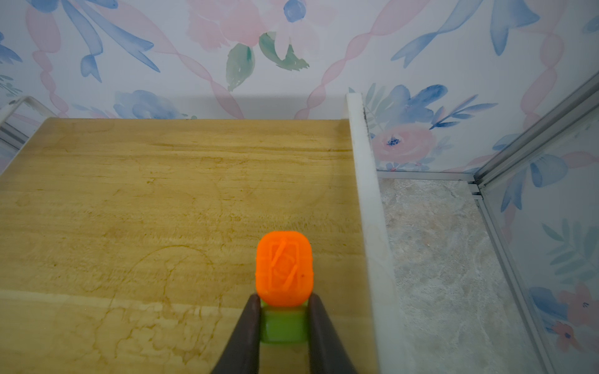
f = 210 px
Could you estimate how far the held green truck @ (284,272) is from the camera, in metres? about 0.088 m
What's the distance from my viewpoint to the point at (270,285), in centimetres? about 8.6 cm
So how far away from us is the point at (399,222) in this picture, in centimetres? about 47.9 cm
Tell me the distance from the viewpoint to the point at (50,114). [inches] about 19.2 in
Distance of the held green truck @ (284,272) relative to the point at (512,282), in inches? about 22.4 in
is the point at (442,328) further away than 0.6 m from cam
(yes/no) no
